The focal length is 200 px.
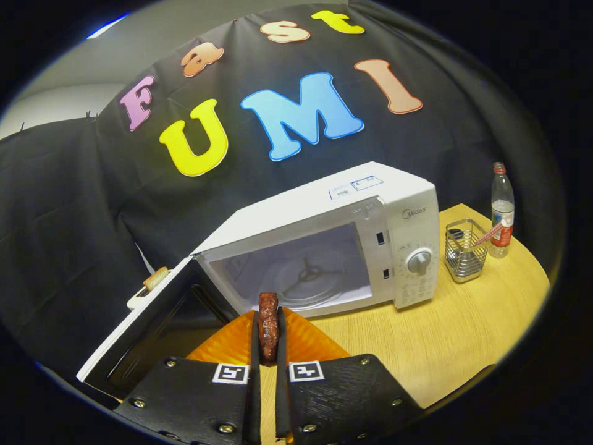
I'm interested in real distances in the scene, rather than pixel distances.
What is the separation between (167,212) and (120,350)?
791 mm

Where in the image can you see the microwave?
(336, 247)

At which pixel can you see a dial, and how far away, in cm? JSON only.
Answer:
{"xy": [419, 261], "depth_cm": 23.9}

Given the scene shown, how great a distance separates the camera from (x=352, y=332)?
0.980 ft

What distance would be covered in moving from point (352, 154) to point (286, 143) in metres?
0.223

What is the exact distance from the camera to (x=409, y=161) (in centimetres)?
57.4

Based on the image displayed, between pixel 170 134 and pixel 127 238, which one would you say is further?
pixel 127 238

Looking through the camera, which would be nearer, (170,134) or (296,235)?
(296,235)

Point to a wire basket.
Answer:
(464,250)

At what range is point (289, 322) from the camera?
0.368 feet

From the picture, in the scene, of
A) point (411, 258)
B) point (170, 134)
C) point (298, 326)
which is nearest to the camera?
point (298, 326)

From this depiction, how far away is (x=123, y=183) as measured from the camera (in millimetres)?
696

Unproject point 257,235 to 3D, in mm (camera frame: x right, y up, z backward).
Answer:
(-54, -21, -276)

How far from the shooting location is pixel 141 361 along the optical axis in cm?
11.4

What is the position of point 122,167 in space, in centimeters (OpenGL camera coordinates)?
(-83.0, 33.1, -68.1)

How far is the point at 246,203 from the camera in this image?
28.85 inches

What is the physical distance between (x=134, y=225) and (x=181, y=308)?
2.647ft

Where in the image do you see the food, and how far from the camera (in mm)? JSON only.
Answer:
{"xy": [268, 321], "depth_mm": 106}

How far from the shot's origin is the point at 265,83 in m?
0.550

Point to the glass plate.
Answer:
[306,281]

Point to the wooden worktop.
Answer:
[424,346]

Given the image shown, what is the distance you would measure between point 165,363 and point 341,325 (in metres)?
0.341

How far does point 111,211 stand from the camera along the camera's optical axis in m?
0.680
